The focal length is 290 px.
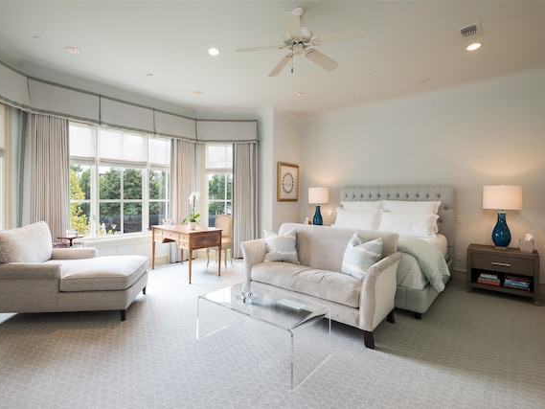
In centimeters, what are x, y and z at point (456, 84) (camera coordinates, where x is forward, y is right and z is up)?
(416, 256, 167)

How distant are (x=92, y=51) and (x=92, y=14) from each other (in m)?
0.77

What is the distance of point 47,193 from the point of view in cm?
360

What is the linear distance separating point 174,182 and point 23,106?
7.45 ft

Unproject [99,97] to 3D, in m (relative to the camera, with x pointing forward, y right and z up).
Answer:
(4.12, -2.52, 1.56)

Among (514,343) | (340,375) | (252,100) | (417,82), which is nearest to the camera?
(340,375)

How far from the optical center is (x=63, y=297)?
8.66 feet

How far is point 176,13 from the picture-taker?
2.54m

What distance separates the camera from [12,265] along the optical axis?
2540 millimetres

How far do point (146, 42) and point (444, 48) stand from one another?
10.3 feet

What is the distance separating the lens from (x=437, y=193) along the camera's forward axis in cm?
438

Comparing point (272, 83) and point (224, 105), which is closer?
point (272, 83)

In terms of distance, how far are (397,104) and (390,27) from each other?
2272 mm

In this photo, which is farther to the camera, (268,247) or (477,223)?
(477,223)

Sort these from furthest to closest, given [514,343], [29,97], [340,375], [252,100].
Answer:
[252,100], [29,97], [514,343], [340,375]

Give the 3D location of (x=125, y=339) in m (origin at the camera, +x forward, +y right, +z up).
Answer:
(2.42, -1.25, -1.15)

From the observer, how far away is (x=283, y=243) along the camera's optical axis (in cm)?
327

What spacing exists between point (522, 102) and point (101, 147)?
5.88 meters

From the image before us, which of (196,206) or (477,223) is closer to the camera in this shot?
(477,223)

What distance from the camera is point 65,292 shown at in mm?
2646

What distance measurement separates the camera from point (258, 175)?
5.48m

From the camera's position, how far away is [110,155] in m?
4.46

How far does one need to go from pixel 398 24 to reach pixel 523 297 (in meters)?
3.49
